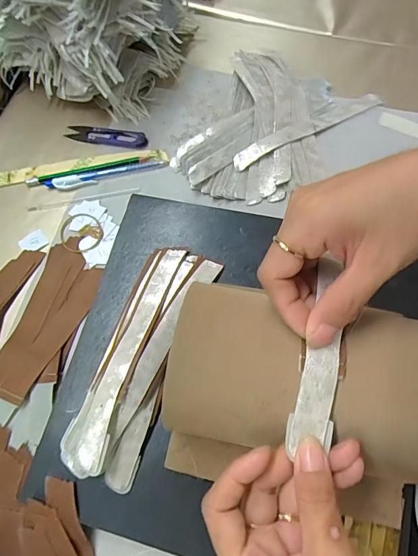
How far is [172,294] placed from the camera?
1.167 ft

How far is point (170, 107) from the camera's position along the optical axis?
1.549 ft

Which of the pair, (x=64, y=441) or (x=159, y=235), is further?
(x=159, y=235)

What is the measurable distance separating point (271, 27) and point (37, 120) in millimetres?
325

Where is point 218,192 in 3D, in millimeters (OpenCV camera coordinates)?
(11, -93, 419)

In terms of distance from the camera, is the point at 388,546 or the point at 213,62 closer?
the point at 388,546

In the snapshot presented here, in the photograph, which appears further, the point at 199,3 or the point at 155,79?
the point at 199,3

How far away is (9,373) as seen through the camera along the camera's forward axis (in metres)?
0.36

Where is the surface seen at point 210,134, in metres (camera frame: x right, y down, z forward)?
(0.002, -0.161, 0.433)

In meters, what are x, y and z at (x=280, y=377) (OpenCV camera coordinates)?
(0.040, 0.056, 0.217)

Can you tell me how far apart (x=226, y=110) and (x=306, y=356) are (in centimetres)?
34.1

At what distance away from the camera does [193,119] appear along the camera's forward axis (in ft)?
1.51

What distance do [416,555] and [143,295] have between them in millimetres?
315

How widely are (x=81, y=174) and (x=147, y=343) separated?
223mm

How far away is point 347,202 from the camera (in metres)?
0.19

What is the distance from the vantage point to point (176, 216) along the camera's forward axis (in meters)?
0.40

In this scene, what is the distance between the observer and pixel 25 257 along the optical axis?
0.41 meters

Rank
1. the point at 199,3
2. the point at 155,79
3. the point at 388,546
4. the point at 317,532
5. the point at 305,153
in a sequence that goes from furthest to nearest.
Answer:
the point at 199,3 → the point at 155,79 → the point at 305,153 → the point at 388,546 → the point at 317,532

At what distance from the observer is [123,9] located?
1.287ft

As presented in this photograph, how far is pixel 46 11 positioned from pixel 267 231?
305 mm

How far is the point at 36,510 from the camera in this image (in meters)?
0.31

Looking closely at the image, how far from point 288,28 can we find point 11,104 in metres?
0.37

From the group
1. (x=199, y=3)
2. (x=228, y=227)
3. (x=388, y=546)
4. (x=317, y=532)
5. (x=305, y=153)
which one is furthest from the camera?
(x=199, y=3)
